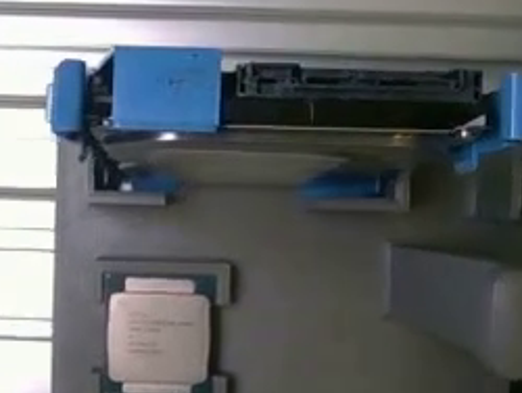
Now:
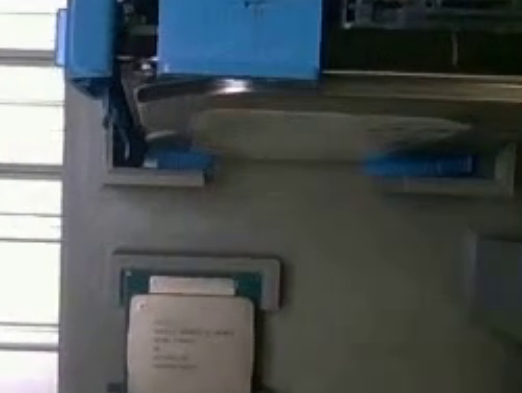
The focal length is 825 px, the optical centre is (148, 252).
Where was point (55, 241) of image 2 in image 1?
[50, 250]
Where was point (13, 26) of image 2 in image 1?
[20, 75]
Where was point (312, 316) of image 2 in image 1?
[258, 311]
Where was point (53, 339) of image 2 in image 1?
[48, 331]
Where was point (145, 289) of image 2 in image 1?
[121, 288]
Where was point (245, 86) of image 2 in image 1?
[173, 136]
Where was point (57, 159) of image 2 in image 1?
[52, 184]
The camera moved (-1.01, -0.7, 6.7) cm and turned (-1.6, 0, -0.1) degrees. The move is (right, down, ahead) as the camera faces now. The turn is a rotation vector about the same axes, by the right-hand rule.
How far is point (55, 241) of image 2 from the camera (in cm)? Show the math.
Same point in image 1: (50, 250)
Lens distortion: small
Corrected for the turn = (50, 250) rotated by (1.6, 0, 0.1) degrees = (50, 227)
Parallax in y = 227 − 241 = -14 px
Pixels from centre = 227 − 252 = -25 px
Depth = (focal length × move down − pixels from centre × move ahead) / parallax = (825 × (-0.7) − (-25) × 6.7) / (-14) = (-577.5 − (-167.5)) / (-14) = -410 / (-14) = 29.3 cm
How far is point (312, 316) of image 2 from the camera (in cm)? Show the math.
Same point in image 1: (258, 311)
Lens distortion: small
Corrected for the turn = (258, 311) rotated by (1.6, 0, 0.1) degrees = (258, 288)
Parallax in x = 258 − 312 = -54 px
Pixels from centre = 258 − 148 = 110 px
Depth = (focal length × move right − pixels from centre × move ahead) / parallax = (825 × (-1.01) − 110 × 6.7) / (-54) = (-833.25 − 737) / (-54) = -1570.25 / (-54) = 29.1 cm
